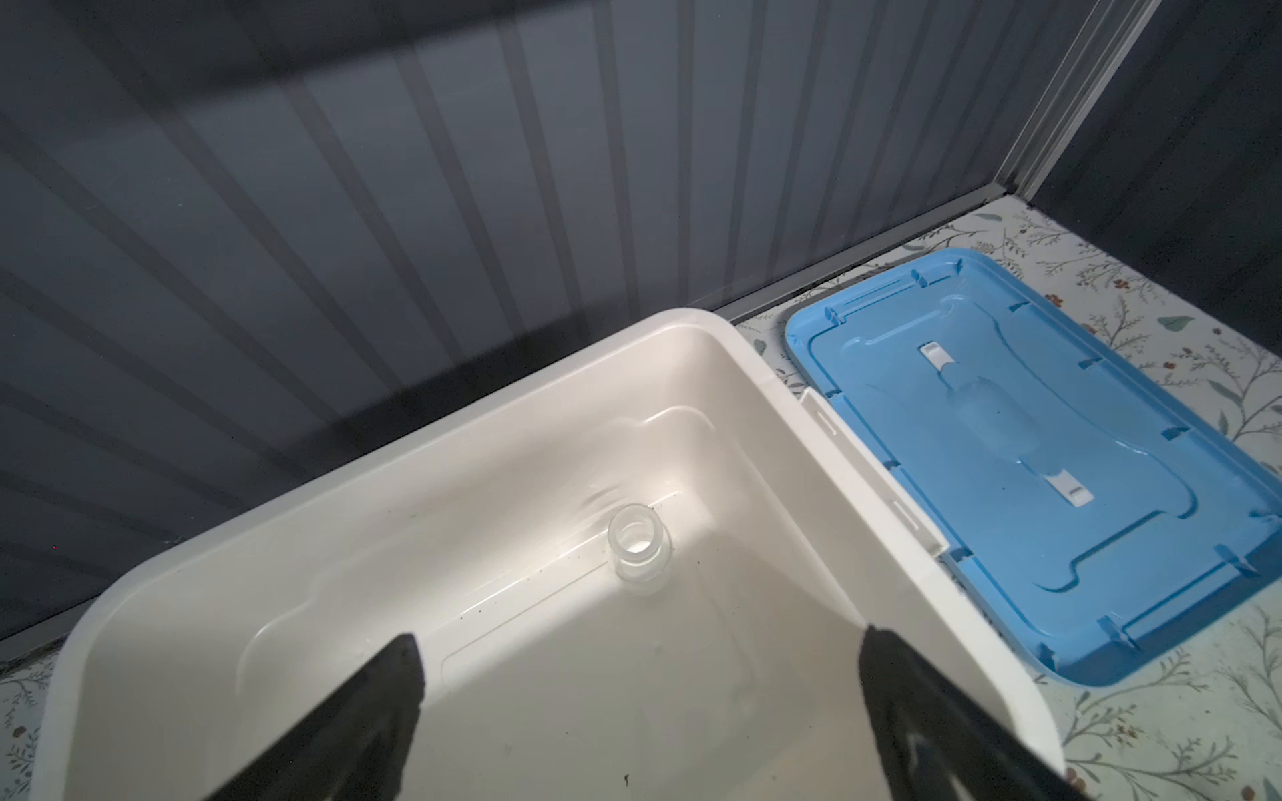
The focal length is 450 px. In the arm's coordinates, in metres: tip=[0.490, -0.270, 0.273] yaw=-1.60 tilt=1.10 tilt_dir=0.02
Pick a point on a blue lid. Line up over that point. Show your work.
Blue lid: pixel (1106, 515)
Going straight down, the gripper lands at: (672, 723)
Offset right in the picture ≈ 0.332 m
Offset up in the picture ≈ 0.118 m
Picture right, in the arm's axes = (cos(yaw), sin(yaw)) = (cos(-1.60), sin(-1.60)) = (-0.029, -1.000)
Picture up, in the arm's axes = (-sin(yaw), cos(yaw)) = (1.000, -0.029)
Move = offset right · picture right + offset up · picture up = 0.332 · (-0.029, -1.000) + 0.118 · (1.000, -0.029) = (0.108, -0.335) m
Goal = tip + move = (0.490, -0.270) + (0.108, -0.335) = (0.598, -0.605) m
Length of the move = √(0.108² + (-0.335)²) = 0.352 m
Lined up already (within 0.02 m)? 0.352 ≥ 0.02, so no
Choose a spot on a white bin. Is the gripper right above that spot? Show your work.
White bin: pixel (692, 688)
Going straight down, the gripper lands at: (672, 723)
Offset right in the picture ≈ 0.013 m
Offset up in the picture ≈ 0.017 m
Picture right, in the arm's axes = (cos(yaw), sin(yaw)) = (cos(-1.60), sin(-1.60)) = (-0.029, -1.000)
Picture up, in the arm's axes = (-sin(yaw), cos(yaw)) = (1.000, -0.029)
Move = offset right · picture right + offset up · picture up = 0.013 · (-0.029, -1.000) + 0.017 · (1.000, -0.029) = (0.017, -0.013) m
Goal = tip + move = (0.490, -0.270) + (0.017, -0.013) = (0.507, -0.283) m
Length of the move = √(0.017² + (-0.013)²) = 0.021 m
Lined up (within 0.02 m)? 0.021 ≥ 0.02, so no
